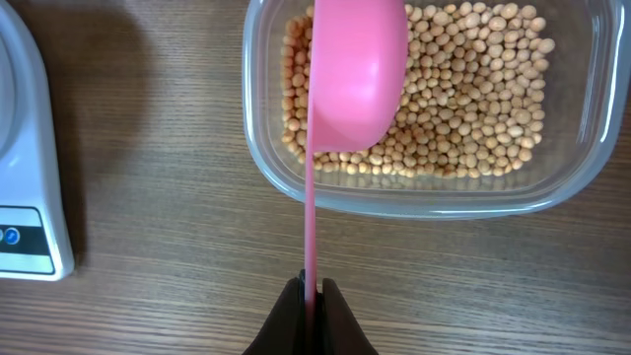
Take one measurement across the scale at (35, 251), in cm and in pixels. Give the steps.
Actual size: about 17.0 cm
Opposite edges: (36, 47), (36, 279)
Apparent size = 279 - 47 = 232 px
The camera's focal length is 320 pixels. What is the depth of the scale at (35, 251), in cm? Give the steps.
Depth = focal length * actual size / apparent size = 320 * 17.0 / 232 = 23.4 cm
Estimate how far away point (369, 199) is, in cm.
14.9
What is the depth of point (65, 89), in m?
0.232
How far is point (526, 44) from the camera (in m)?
0.162
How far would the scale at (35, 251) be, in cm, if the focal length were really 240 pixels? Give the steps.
Depth = focal length * actual size / apparent size = 240 * 17.0 / 232 = 17.6 cm
